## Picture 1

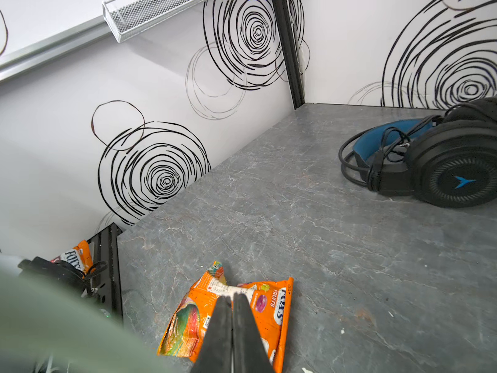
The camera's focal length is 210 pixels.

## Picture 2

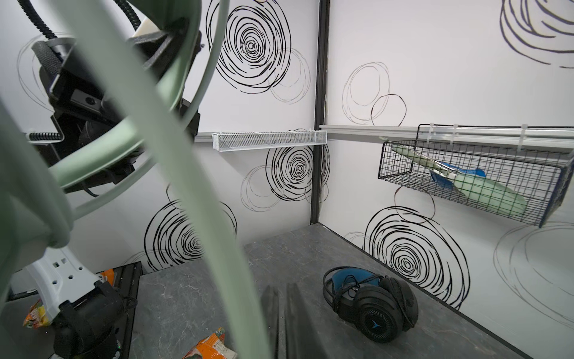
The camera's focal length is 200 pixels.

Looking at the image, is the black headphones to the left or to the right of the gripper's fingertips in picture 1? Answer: Right
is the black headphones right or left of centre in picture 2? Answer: Right
